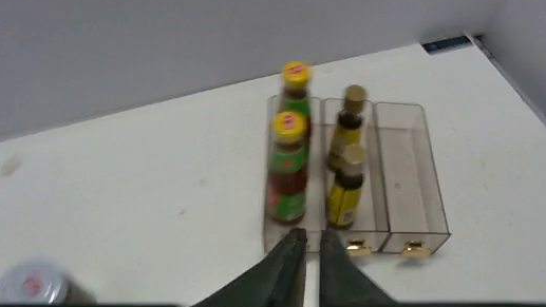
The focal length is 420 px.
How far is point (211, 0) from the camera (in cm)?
55.9
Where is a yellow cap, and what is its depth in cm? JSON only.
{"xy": [289, 125], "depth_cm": 42.6}
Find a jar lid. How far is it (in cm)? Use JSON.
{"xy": [34, 282], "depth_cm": 40.8}
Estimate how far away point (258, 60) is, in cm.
68.2
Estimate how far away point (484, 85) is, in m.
0.78
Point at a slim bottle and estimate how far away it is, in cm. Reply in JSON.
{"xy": [349, 123], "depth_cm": 54.1}
